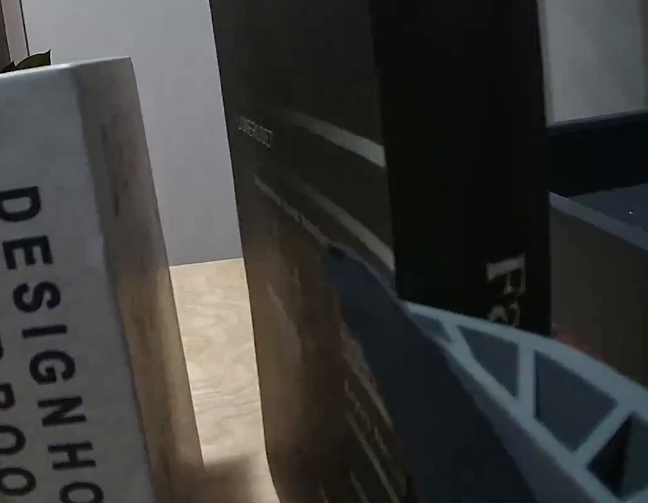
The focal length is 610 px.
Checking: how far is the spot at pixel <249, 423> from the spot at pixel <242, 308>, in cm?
15.2 cm.
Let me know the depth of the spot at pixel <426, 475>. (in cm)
9.6 cm.
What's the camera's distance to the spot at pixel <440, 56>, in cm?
10.8 cm.
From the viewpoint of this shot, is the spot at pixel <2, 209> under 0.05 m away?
No.
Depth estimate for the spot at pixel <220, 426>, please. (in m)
0.369 m.
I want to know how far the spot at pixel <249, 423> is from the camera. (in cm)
37.4 cm.
